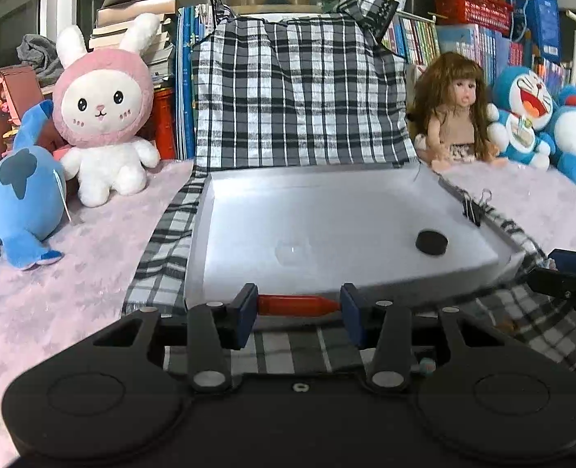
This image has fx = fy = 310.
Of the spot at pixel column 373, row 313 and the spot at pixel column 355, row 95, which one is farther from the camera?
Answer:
the spot at pixel column 355, row 95
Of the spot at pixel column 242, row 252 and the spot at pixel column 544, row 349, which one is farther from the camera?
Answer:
the spot at pixel column 242, row 252
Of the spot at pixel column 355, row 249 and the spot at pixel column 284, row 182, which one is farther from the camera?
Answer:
the spot at pixel column 284, row 182
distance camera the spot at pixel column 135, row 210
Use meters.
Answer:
about 0.372 metres
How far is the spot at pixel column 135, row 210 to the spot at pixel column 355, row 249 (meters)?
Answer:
about 0.286 metres
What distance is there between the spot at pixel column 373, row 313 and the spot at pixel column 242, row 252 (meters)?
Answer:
about 0.203 metres
